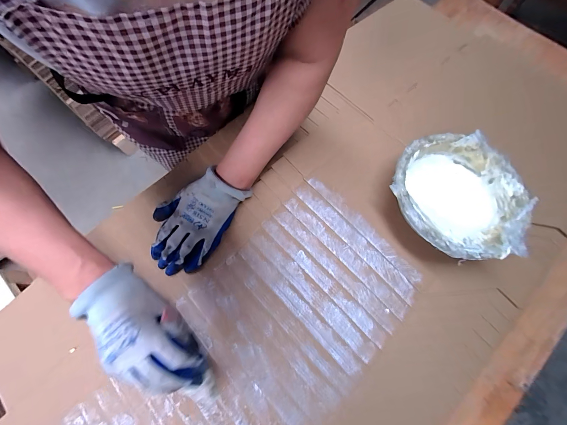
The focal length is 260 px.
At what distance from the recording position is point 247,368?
373 mm

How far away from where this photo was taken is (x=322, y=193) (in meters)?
0.444

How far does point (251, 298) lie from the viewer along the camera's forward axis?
40.1 centimetres

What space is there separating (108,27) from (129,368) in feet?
0.950

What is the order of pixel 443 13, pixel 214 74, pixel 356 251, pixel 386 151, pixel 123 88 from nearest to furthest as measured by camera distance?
pixel 123 88
pixel 214 74
pixel 356 251
pixel 386 151
pixel 443 13

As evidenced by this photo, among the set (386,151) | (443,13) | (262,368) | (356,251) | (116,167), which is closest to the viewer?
(262,368)

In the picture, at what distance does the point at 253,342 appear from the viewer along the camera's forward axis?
0.382 meters

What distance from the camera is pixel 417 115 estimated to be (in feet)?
2.284

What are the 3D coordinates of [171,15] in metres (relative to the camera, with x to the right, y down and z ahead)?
(-0.081, -0.144, 0.192)

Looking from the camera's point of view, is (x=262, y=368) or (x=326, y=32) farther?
(x=262, y=368)

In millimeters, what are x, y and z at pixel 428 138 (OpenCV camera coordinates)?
(225, -115, 411)

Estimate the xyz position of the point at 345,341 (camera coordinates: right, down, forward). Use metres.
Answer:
(0.088, 0.186, 0.381)

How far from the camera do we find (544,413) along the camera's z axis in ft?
3.648

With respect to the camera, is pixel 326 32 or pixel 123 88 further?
pixel 326 32

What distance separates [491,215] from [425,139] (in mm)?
161

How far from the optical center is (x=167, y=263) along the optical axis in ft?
1.364

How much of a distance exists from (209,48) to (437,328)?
45.4 cm

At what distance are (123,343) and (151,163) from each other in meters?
1.353

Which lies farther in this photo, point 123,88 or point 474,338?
point 474,338

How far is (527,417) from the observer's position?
108.4cm

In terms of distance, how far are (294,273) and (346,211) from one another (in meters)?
0.131

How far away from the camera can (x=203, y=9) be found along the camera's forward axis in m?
0.197

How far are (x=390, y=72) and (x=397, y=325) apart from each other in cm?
66.3
